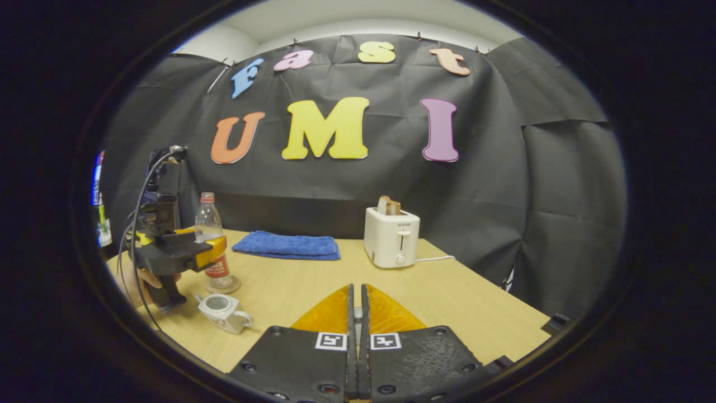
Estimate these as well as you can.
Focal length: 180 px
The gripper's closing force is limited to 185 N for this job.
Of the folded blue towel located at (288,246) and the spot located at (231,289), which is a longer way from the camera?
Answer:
folded blue towel
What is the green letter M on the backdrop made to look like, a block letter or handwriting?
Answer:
The letter M is yellow, not green, and it is a block letter.
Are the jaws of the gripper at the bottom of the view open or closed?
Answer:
The gripper's jaws are closed or very nearly closed.
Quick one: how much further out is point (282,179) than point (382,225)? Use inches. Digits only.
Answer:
8
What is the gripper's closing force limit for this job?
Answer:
185 N
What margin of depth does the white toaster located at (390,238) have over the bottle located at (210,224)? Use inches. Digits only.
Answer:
8
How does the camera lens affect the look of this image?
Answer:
It gives a wide fisheye view with a dark, rounded border around the scene.
